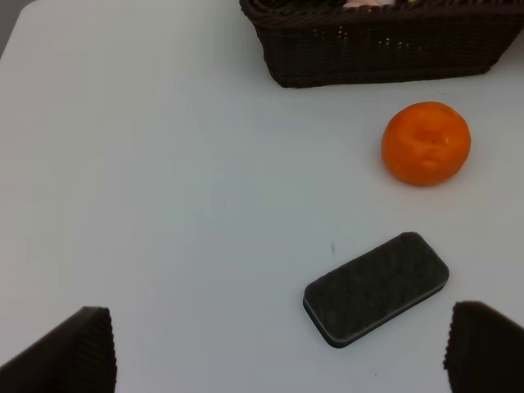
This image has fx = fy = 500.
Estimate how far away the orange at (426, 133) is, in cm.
44.0
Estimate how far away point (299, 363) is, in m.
0.36
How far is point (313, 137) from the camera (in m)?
0.49
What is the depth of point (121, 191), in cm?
44.8
